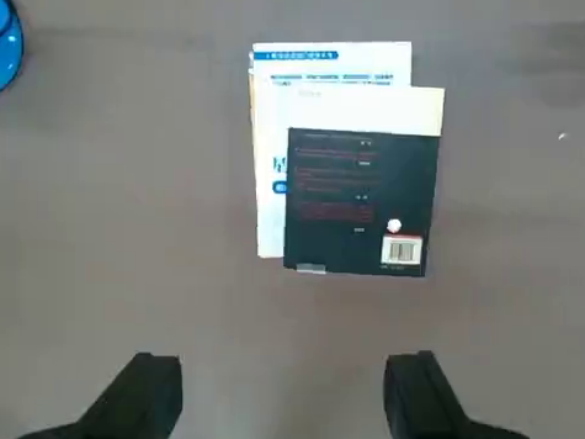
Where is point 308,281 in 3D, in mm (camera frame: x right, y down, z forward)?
(21, 79, 609)

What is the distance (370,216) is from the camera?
20.44 inches

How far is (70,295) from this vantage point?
664 millimetres

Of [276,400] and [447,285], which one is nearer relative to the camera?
[447,285]

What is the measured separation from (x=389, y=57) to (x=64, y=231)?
47.0 centimetres

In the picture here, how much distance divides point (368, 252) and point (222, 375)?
0.924 feet

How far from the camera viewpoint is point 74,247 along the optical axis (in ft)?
2.124

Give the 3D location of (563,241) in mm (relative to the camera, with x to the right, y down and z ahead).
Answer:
(324, 26, 551)

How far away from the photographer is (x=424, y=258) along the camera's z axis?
525mm

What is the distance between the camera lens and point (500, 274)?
0.571 metres

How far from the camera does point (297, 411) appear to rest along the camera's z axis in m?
0.650

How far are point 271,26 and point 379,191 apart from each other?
0.231m

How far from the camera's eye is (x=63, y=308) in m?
0.670

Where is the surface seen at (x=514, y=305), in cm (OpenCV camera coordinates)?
(27.5, 10.6, 57.6)

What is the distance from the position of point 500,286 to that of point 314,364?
0.846 ft

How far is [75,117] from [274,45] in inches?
10.97

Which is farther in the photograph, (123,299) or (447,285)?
(123,299)

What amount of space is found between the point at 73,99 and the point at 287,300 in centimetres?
37.0

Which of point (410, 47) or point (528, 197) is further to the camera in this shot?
point (528, 197)

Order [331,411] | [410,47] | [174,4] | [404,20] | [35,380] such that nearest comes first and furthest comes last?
[410,47]
[404,20]
[174,4]
[331,411]
[35,380]

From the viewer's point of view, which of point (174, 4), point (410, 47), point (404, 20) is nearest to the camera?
point (410, 47)

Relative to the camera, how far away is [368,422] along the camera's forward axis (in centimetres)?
63.8

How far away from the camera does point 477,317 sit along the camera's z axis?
586mm
